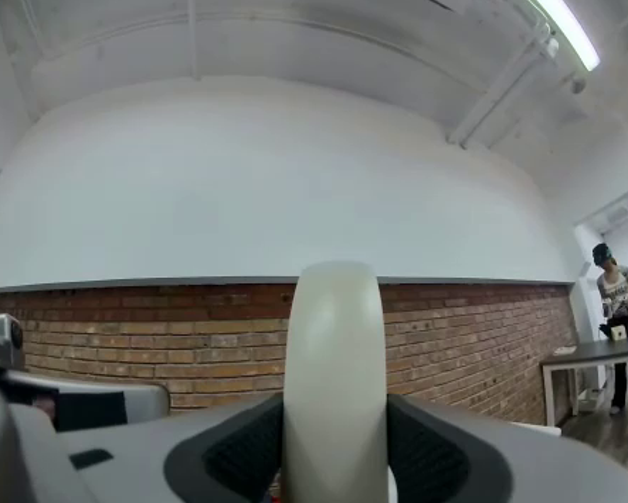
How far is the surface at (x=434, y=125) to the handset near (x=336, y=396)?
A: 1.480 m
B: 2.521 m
B
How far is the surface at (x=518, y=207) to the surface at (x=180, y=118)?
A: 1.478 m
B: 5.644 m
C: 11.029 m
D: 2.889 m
D
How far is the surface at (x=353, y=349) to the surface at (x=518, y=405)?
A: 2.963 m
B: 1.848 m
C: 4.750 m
B
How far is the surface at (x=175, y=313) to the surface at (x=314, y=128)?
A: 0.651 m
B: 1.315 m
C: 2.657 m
B
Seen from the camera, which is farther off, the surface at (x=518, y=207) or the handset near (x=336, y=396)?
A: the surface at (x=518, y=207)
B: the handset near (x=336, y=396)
A
